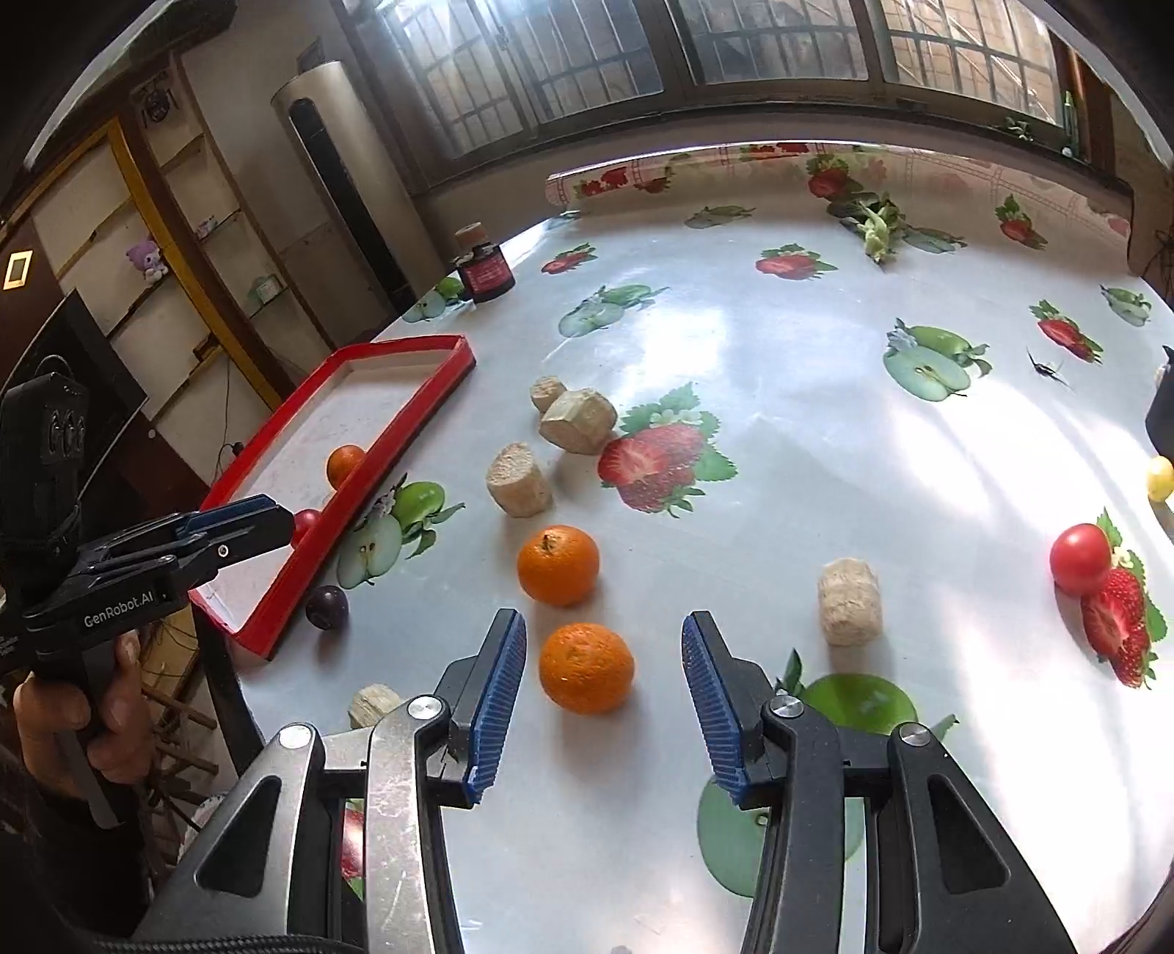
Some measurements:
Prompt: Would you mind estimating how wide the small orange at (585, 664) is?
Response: It measures about 3.4 cm.

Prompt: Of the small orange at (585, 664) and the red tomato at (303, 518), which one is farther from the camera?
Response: The red tomato.

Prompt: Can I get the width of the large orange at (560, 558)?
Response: It measures about 3.5 cm.

